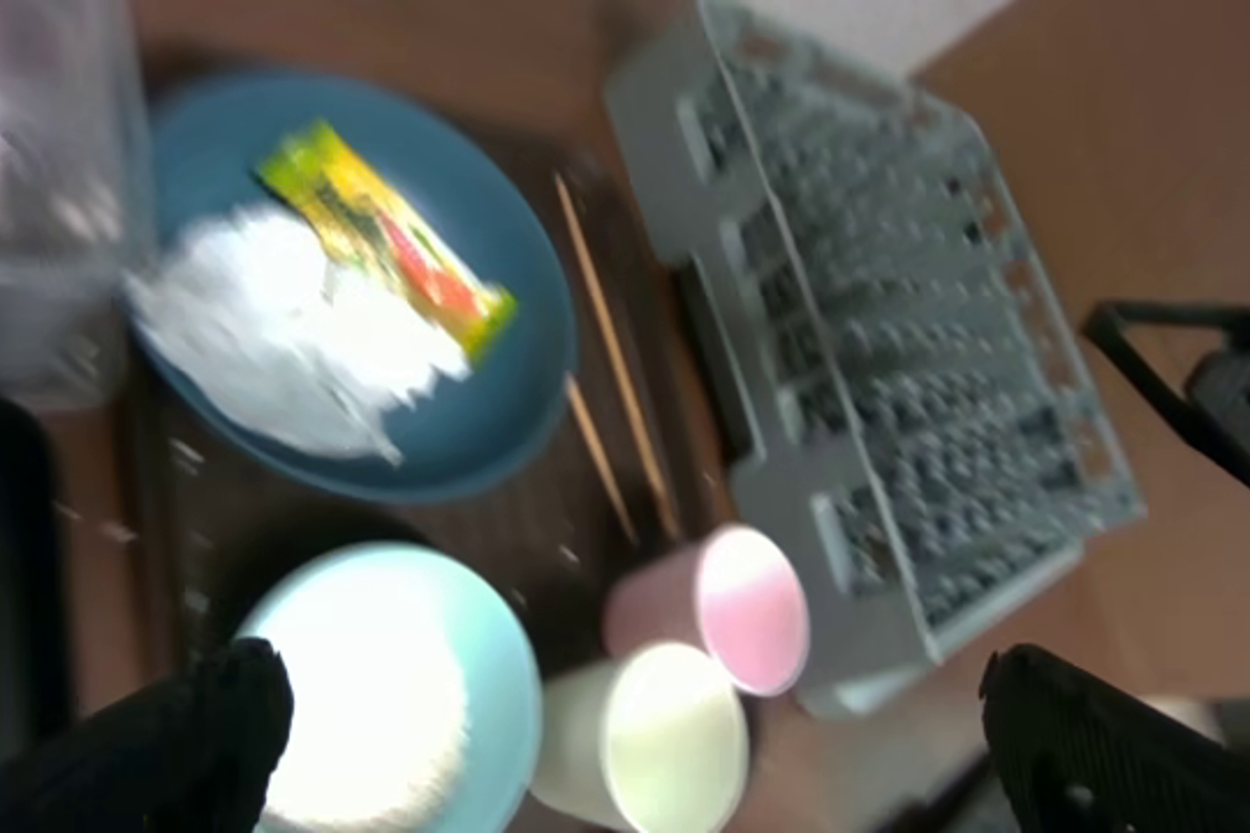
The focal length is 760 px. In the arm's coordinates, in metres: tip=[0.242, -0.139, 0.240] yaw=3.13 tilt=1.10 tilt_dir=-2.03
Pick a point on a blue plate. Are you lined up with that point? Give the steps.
Blue plate: at (473, 431)
Where the gripper would land if lowered straight down: (176, 754)
Offset right in the image ≈ 0.091 m
Offset up in the image ≈ 0.150 m
Image right, in the arm's axes = (cos(yaw), sin(yaw)) = (cos(3.13), sin(3.13)) = (-1.000, 0.012)
Image up, in the arm's axes = (-sin(yaw), cos(yaw)) = (-0.012, -1.000)
Move = offset right × image right + offset up × image up = 0.091 × (-1.000, 0.012) + 0.150 × (-0.012, -1.000) = (-0.093, -0.149) m
Target = tip + move = (0.242, -0.139) + (-0.093, -0.149) = (0.149, -0.288) m
Distance to move = √((-0.093)² + (-0.149)²) = 0.176 m
Lined up (within 0.02 m)? 0.176 ≥ 0.02, so no
